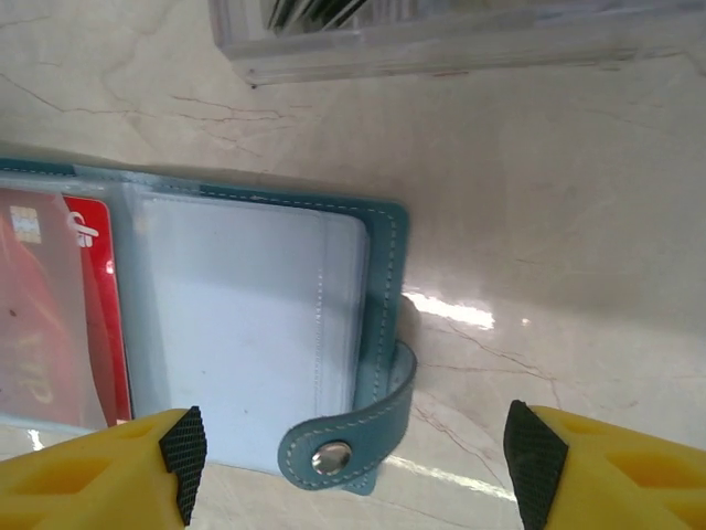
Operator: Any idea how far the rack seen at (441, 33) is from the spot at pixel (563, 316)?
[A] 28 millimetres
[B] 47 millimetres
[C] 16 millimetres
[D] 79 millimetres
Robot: [D]
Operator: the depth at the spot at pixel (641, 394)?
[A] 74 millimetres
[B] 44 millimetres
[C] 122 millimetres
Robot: [C]
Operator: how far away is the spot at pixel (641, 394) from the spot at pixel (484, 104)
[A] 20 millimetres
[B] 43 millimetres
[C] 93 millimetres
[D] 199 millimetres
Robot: [C]
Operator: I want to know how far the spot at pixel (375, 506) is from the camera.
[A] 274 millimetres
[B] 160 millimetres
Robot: [B]
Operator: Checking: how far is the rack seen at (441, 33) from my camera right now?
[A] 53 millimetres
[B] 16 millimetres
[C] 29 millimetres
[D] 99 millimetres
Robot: [D]
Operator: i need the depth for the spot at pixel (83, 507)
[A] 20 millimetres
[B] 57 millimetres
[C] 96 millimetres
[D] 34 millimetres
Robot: [B]
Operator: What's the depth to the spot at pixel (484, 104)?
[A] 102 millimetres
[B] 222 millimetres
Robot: [A]
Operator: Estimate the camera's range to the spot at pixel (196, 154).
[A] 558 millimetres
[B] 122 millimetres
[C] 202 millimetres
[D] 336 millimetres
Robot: [B]
